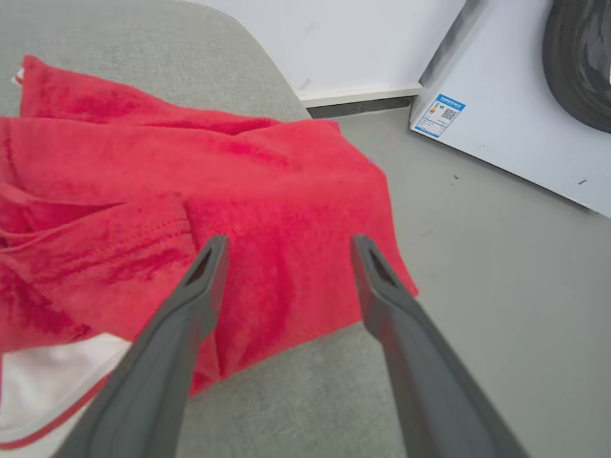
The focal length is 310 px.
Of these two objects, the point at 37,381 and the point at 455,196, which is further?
the point at 455,196

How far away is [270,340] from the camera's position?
0.446 ft

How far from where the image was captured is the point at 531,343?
64.3 centimetres

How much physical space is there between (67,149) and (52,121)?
0.057 ft

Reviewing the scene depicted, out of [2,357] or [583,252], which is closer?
[2,357]

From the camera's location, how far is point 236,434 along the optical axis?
12.7 centimetres

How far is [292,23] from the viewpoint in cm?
58.0

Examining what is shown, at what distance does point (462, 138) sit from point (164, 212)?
0.957 meters

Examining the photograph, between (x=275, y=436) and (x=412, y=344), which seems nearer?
(x=412, y=344)

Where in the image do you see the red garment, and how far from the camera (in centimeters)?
(133, 165), 15.0 centimeters

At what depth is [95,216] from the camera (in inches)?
4.43

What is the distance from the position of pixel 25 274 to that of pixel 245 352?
8.6 cm

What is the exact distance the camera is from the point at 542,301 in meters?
0.733

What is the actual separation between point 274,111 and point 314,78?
536 millimetres

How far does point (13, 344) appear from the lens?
0.095 meters

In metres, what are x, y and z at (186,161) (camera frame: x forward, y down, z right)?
(0.161, -0.036, -0.063)

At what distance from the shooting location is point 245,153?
17.5 cm

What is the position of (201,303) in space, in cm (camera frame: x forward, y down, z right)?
(7.9, 1.9, -2.7)
